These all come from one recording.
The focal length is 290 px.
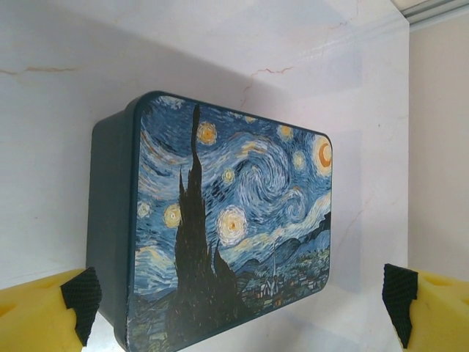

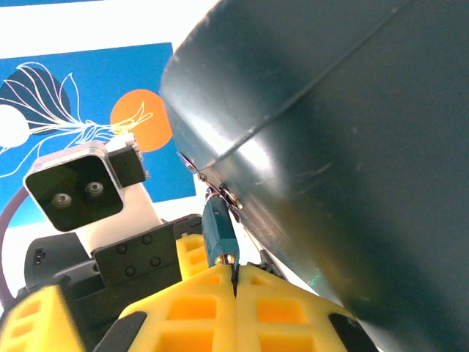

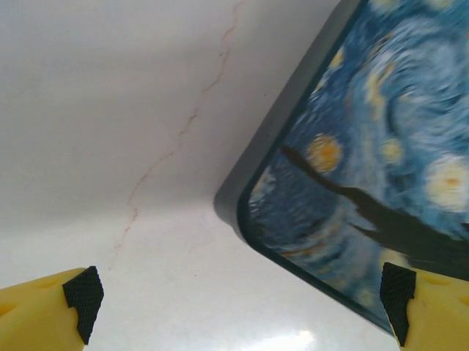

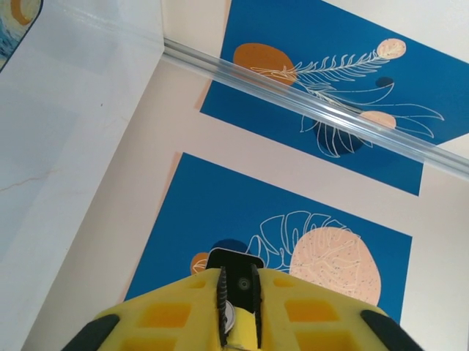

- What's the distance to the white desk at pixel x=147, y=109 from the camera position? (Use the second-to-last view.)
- 161 mm
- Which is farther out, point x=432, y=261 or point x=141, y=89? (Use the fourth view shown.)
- point x=432, y=261
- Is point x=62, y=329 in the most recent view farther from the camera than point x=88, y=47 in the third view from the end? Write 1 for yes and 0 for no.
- 0
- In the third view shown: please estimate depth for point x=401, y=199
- 104 mm
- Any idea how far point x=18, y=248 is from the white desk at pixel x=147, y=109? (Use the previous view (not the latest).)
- 97 mm
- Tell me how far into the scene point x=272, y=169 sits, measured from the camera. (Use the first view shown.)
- 191 mm
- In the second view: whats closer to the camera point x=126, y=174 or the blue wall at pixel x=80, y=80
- point x=126, y=174
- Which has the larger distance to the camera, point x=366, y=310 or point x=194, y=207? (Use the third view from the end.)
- point x=194, y=207
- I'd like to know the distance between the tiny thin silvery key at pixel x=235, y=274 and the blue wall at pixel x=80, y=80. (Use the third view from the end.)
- 782 mm
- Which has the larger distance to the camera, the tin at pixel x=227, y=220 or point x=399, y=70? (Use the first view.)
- point x=399, y=70
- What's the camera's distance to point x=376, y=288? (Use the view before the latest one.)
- 100 mm
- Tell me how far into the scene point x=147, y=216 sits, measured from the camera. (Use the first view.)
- 133 mm
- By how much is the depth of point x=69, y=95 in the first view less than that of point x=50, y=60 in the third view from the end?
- 515 mm
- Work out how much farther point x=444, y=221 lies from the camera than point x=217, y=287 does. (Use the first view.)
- 431 mm
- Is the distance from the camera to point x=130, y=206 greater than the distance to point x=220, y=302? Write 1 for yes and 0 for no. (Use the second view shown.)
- 1
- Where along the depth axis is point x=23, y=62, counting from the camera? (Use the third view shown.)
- 150 mm
